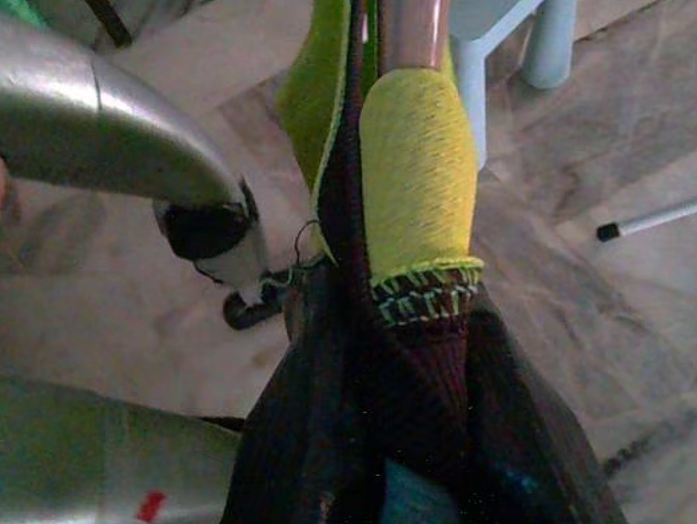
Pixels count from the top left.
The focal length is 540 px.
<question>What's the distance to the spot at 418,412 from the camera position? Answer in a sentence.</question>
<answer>The camera is separated from the spot at 418,412 by 2.5 inches.</answer>
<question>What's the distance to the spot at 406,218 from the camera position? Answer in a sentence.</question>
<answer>The camera is separated from the spot at 406,218 by 2.8 inches.</answer>
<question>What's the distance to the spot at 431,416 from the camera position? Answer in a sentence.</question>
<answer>The camera is separated from the spot at 431,416 by 2.5 inches.</answer>
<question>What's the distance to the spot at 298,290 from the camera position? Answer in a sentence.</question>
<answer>The camera is separated from the spot at 298,290 by 3.2 inches.</answer>
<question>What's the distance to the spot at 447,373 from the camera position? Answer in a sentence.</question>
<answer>The camera is separated from the spot at 447,373 by 2.6 inches.</answer>
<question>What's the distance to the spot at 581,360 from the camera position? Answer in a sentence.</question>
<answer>The camera is separated from the spot at 581,360 by 31.7 inches.</answer>
